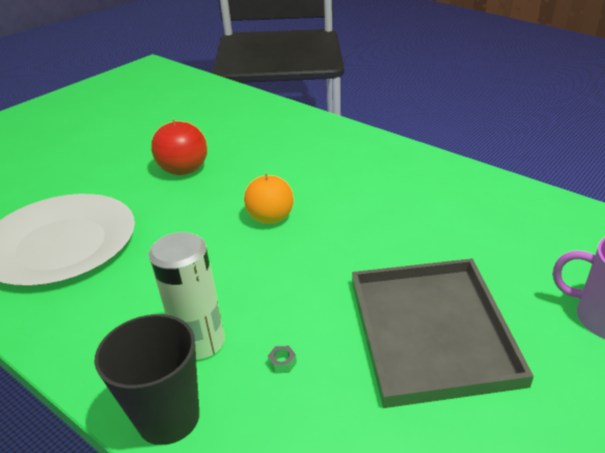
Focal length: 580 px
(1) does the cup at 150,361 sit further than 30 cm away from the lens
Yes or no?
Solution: Yes.
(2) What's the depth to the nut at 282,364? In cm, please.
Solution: 58.3
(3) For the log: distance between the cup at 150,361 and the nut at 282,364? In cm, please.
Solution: 12.7
